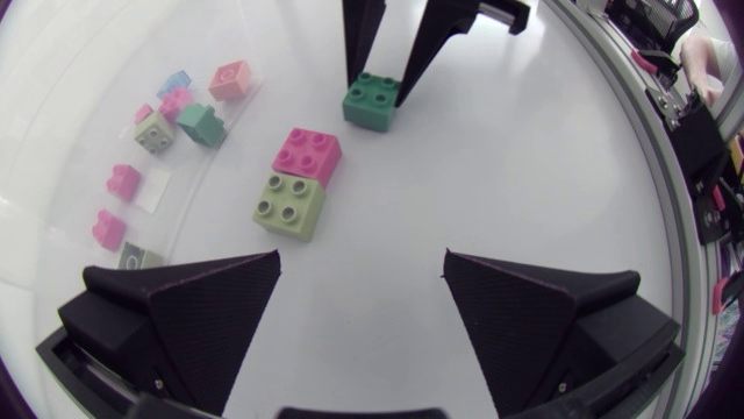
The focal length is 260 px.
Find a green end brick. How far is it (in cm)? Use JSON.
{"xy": [370, 98], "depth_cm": 16.4}
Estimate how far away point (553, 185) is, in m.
0.144
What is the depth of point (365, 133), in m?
0.180
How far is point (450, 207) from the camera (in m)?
0.148
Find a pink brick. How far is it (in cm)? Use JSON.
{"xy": [308, 156], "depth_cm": 15.0}
